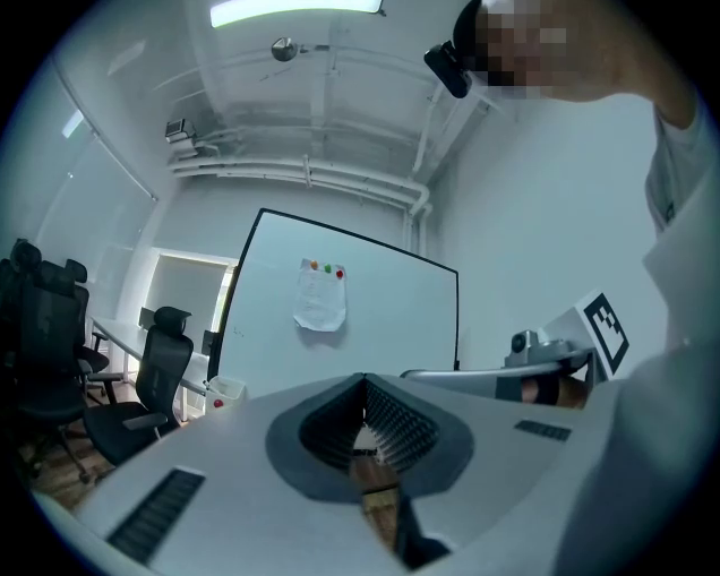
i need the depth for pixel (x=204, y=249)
Its depth is about 145.4 centimetres.
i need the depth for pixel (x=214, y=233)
Its depth is about 151.0 centimetres.
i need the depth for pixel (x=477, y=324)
Its depth is about 120.8 centimetres.
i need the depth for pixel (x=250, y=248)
Its depth is about 62.9 centimetres.
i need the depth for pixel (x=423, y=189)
Its depth is about 160.4 centimetres.
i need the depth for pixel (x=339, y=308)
Its depth is about 69.5 centimetres.
